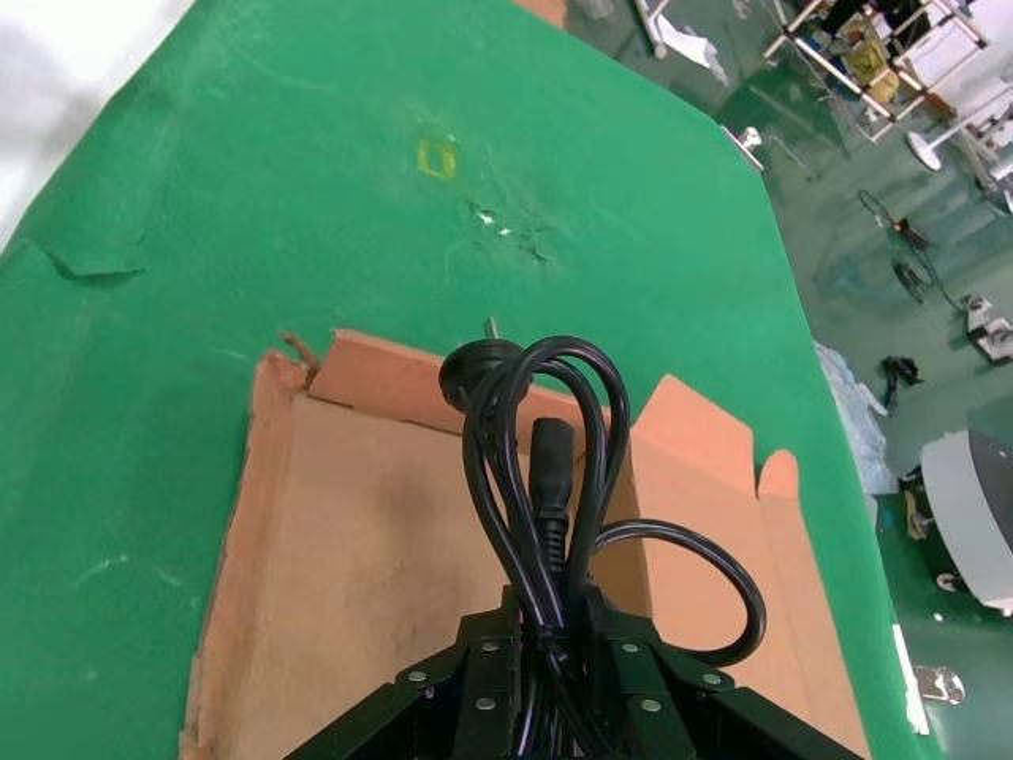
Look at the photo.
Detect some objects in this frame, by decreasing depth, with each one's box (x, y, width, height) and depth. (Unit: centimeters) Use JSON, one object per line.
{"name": "black cable", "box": [858, 190, 38, 38], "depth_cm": 361.8}
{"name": "clear plastic bag", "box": [815, 342, 84, 154], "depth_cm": 225.6}
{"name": "cardboard box", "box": [180, 331, 689, 429], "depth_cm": 30.7}

